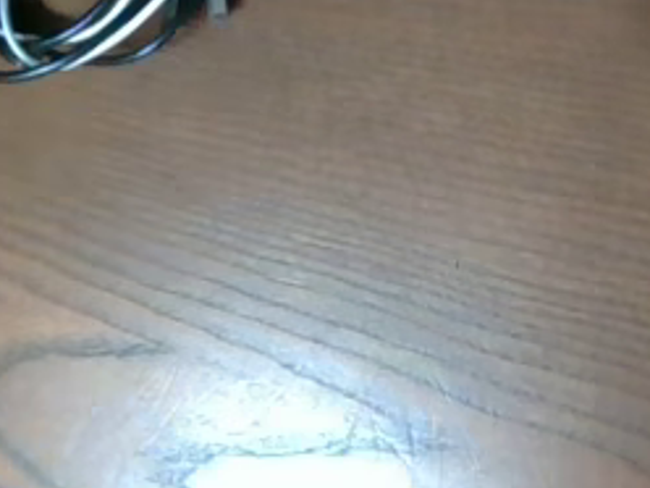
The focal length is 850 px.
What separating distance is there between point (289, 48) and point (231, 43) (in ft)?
0.077

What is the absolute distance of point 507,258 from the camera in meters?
0.300

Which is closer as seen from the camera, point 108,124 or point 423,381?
point 423,381

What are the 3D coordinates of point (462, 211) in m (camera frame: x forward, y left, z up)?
(0.303, -0.047, 0.012)

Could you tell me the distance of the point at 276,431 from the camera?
1.064ft

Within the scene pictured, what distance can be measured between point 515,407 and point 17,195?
8.35 inches

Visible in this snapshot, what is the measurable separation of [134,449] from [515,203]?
174 millimetres

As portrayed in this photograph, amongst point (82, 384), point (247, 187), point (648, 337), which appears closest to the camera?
point (648, 337)

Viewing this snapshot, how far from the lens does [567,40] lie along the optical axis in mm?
291

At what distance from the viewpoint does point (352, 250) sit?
0.313 metres

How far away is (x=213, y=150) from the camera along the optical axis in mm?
325

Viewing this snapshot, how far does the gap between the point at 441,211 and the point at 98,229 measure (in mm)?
137

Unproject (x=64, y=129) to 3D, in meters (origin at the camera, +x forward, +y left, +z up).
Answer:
(0.341, 0.108, 0.047)

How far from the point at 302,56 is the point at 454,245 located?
89 millimetres

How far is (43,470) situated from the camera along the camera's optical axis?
351 mm

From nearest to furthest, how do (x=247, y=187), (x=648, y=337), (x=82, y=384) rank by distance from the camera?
(x=648, y=337) < (x=247, y=187) < (x=82, y=384)

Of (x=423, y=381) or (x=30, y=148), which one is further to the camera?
(x=30, y=148)

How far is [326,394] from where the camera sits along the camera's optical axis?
0.319 m

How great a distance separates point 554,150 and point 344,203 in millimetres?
75

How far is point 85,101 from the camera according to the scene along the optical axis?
1.108 ft

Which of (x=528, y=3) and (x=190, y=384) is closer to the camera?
(x=528, y=3)

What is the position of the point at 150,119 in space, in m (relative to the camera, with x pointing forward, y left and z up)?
(0.331, 0.069, 0.050)

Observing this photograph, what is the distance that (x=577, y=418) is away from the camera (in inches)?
11.72
